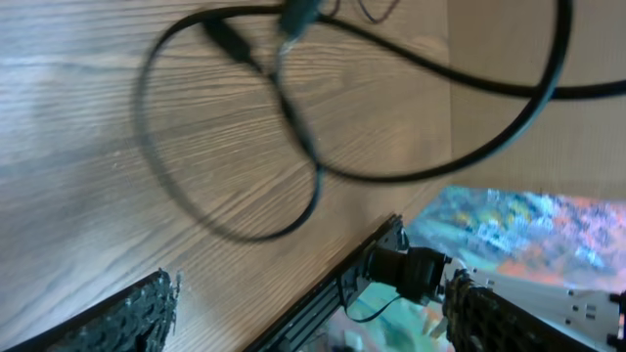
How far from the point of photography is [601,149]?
0.773 meters

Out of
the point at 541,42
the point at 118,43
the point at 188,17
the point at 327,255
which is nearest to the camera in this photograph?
the point at 118,43

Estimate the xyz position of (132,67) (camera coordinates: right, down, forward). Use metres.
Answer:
(-0.164, -0.098, 0.284)

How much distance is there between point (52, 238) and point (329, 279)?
1.255 ft

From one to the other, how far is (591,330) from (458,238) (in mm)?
737

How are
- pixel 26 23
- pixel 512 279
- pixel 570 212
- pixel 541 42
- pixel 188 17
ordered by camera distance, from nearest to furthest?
pixel 26 23 < pixel 188 17 < pixel 512 279 < pixel 541 42 < pixel 570 212

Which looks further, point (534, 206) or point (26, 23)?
point (534, 206)

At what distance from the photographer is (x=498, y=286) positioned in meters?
0.420

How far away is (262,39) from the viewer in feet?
1.290

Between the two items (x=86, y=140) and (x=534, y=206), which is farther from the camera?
(x=534, y=206)

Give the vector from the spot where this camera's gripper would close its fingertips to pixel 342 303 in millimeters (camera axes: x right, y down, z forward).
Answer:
(51, 188, 458)

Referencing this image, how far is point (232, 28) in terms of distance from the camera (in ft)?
1.179

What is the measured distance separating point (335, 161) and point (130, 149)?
1.039 ft

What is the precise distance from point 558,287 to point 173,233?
1.504 feet

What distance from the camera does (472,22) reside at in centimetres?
85.3

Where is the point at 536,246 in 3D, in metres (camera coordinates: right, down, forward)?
(0.656, 0.208, 0.928)

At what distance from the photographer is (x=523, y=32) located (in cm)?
79.7

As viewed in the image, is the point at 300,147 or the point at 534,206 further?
the point at 534,206

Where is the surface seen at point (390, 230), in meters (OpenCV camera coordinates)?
(0.157, 0.111, 0.653)

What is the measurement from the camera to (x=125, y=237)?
29.2 centimetres

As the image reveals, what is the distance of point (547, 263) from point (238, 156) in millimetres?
985

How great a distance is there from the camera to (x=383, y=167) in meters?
0.659

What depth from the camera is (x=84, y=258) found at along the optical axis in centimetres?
26.8

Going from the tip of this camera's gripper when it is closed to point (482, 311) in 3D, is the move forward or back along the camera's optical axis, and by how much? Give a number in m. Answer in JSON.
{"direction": "back", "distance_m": 0.018}

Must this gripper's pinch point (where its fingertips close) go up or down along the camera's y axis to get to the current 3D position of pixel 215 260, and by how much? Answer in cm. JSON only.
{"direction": "down", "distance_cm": 6.4}

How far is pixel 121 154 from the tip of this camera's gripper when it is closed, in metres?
0.261

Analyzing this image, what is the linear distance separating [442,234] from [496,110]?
442 mm
